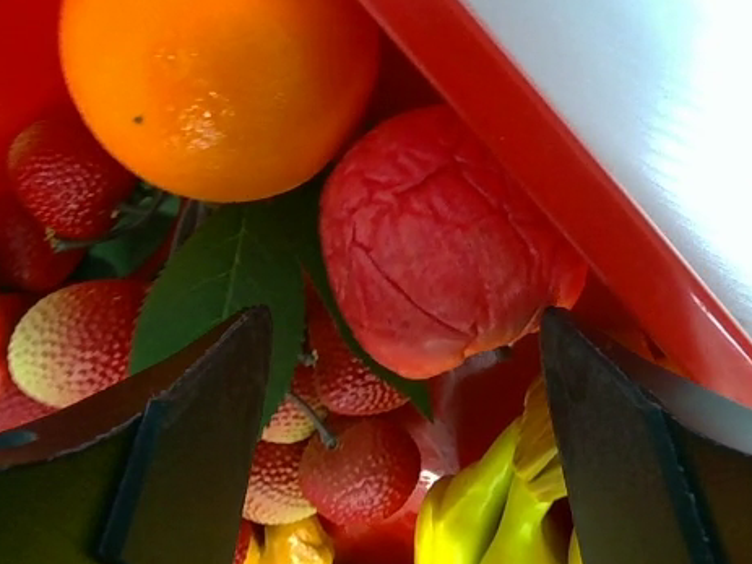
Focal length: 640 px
How far left or right should I steer the arm to line up with the cracked round red toy fruit seen at 445,262? Answer: right by 9 mm
